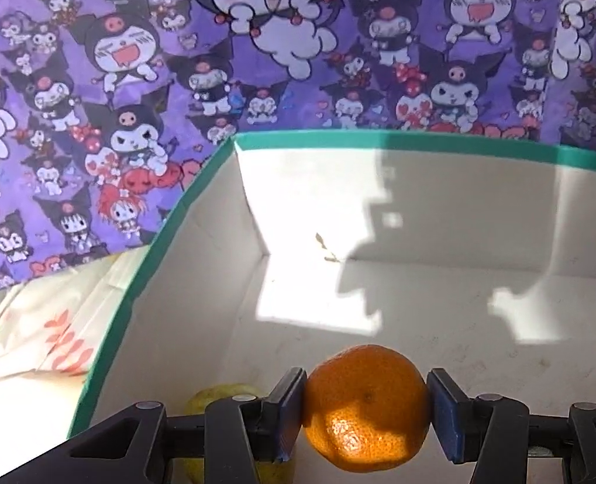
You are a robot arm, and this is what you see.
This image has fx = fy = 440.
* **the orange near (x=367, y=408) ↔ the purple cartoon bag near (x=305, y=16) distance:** 200 millimeters.
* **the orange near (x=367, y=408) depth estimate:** 118 millimeters.
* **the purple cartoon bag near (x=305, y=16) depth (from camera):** 218 millimeters.
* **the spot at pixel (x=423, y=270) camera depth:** 309 millimeters.
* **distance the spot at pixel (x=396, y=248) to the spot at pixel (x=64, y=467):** 273 millimeters.
